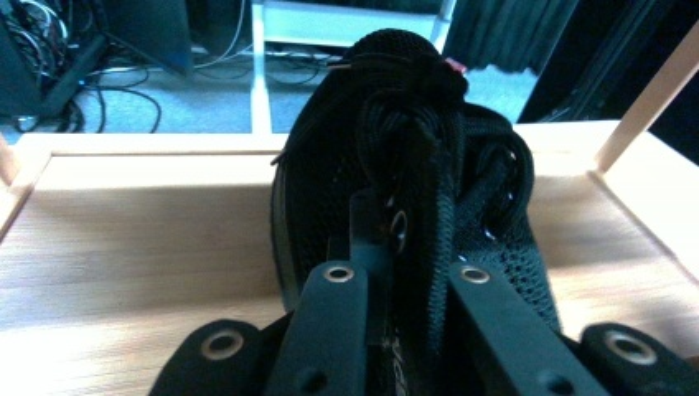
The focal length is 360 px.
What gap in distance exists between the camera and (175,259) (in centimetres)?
20.0

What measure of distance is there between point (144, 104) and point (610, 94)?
174.5 cm

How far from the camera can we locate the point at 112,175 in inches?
9.29

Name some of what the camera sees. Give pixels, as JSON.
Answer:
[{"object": "black shoe", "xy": [411, 165]}]

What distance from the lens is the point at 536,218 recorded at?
0.889ft

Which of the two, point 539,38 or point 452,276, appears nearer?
point 452,276

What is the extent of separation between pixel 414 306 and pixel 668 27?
1.514 m

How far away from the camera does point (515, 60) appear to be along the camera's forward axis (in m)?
2.100

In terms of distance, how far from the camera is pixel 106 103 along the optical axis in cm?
138.7

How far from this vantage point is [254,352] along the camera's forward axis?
0.055 meters

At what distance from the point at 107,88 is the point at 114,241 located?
159.5cm

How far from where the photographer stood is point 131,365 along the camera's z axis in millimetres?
159

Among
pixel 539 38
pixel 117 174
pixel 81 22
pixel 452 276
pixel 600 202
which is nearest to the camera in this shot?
pixel 452 276

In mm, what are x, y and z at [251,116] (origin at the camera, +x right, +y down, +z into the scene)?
(-400, -334, 1454)

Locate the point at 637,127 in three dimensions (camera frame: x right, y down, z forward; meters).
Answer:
(0.235, -0.058, 0.290)

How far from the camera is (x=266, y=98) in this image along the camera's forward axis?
152.4cm

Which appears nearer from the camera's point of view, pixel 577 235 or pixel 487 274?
pixel 487 274

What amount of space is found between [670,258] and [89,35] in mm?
1953
